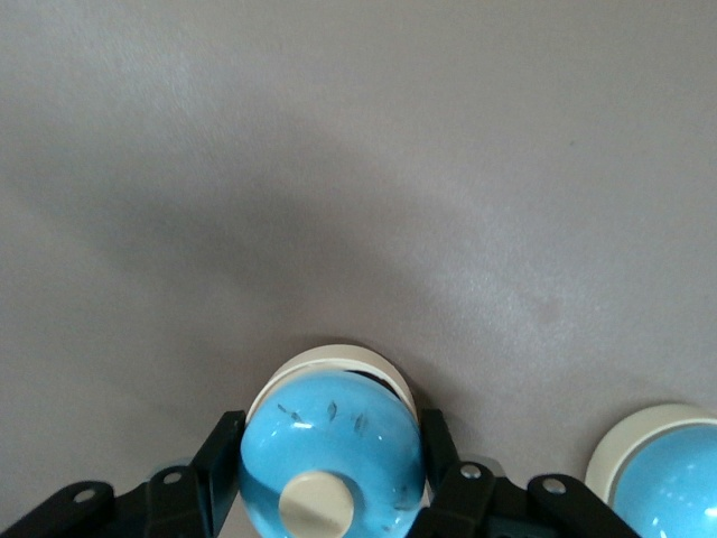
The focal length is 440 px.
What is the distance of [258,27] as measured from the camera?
15.3 cm

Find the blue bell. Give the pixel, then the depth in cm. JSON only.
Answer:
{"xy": [331, 457], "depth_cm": 11.7}

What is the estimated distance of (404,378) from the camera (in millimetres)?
157

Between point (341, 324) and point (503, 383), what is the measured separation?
0.062 metres

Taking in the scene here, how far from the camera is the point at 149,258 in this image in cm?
15.9

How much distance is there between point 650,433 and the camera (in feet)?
0.473

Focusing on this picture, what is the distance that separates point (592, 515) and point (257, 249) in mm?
124

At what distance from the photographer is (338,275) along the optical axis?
156 millimetres

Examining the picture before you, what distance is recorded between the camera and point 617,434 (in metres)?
0.152

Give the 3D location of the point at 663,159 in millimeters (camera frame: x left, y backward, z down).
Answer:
(-104, -148, -38)

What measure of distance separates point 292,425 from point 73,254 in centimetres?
10.8

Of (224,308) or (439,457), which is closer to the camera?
(439,457)

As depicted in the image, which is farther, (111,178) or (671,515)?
(111,178)

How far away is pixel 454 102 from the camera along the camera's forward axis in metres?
0.151

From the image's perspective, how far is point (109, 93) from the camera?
0.156 meters

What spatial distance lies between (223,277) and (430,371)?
0.271 ft

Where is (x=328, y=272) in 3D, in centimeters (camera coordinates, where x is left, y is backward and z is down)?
(1.2, -15.6, 0.1)
